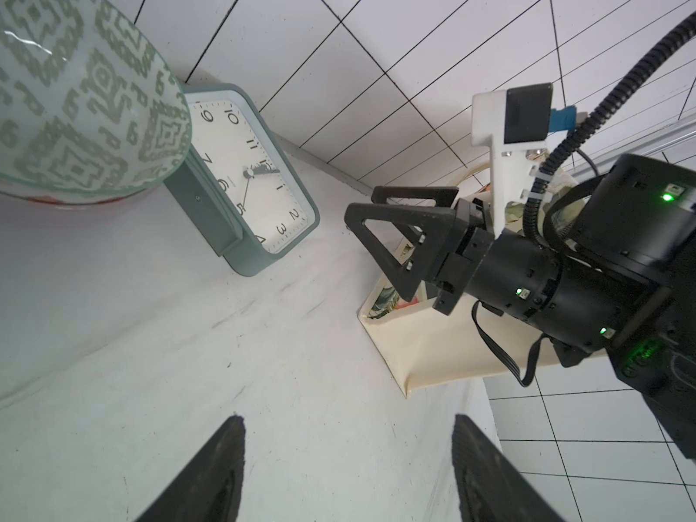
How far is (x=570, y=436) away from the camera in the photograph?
0.596m

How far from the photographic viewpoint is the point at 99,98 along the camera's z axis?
0.170 meters

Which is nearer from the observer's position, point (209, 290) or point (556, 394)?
point (209, 290)

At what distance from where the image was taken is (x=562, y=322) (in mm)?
194

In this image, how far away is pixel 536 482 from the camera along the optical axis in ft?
2.030

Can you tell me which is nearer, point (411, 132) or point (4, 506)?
point (4, 506)

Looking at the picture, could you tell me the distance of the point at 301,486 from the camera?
0.799ft

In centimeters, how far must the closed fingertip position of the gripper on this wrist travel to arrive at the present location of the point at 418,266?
12.6

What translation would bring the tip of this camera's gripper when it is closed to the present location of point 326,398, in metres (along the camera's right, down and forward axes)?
(-0.020, 0.079, 0.199)

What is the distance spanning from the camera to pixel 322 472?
0.263 m

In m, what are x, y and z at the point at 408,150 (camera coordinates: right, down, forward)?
(0.096, -0.166, 0.473)

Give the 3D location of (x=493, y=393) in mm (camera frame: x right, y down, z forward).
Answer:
(338, 290, 694)

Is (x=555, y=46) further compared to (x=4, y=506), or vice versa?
(x=555, y=46)

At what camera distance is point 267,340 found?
0.262 metres

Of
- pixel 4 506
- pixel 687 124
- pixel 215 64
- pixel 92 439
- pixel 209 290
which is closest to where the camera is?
pixel 4 506

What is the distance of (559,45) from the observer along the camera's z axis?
0.347 m

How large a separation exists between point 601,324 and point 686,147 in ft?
2.081

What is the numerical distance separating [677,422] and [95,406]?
33.3 centimetres

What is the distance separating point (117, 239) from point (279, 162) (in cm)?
15.1

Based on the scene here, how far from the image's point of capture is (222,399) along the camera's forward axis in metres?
0.215

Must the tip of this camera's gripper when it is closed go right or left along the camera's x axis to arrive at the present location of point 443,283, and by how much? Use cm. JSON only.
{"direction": "right", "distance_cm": 6.8}

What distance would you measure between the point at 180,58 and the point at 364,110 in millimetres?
210

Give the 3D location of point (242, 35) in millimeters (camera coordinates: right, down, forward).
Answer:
(-99, -196, 271)

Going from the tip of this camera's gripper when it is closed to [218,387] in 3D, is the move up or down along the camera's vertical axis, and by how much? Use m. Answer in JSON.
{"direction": "down", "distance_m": 0.038}

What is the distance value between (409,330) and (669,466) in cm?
55.5

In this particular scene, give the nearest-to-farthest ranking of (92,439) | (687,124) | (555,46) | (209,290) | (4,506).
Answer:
(4,506) < (92,439) < (209,290) < (555,46) < (687,124)

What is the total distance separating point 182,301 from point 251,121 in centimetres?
16.6
